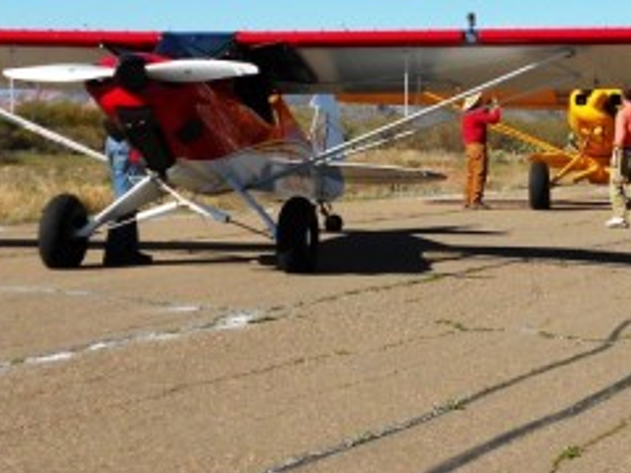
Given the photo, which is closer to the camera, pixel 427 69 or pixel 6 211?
pixel 427 69

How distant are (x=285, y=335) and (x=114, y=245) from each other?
4320 millimetres

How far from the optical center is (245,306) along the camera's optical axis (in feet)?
31.4

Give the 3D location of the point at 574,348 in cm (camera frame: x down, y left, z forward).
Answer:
(72, -166, 785)

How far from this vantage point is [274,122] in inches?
520

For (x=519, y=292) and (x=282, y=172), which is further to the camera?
(x=282, y=172)

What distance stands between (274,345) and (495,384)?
5.67ft

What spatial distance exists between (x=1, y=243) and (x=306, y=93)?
3777mm

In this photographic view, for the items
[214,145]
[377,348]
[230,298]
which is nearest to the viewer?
[377,348]

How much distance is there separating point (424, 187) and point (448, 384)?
21.5 m

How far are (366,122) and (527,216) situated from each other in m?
39.8

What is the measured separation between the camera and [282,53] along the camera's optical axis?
13125 mm

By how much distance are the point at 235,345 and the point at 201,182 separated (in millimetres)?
4405

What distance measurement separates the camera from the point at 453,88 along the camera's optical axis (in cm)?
1501

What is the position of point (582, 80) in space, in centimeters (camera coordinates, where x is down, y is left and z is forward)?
(-173, -296, 1345)

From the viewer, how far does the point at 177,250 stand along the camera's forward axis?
13856 millimetres

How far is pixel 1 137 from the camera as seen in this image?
1572 inches

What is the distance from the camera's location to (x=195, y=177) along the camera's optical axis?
11985mm

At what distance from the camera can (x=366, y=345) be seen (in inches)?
312

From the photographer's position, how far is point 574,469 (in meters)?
5.10

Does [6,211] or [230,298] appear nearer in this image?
[230,298]

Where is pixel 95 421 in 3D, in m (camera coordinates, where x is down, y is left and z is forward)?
(0.84, 0.99, 5.96)

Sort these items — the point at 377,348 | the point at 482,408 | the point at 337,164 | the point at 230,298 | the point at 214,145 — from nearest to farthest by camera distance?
1. the point at 482,408
2. the point at 377,348
3. the point at 230,298
4. the point at 214,145
5. the point at 337,164
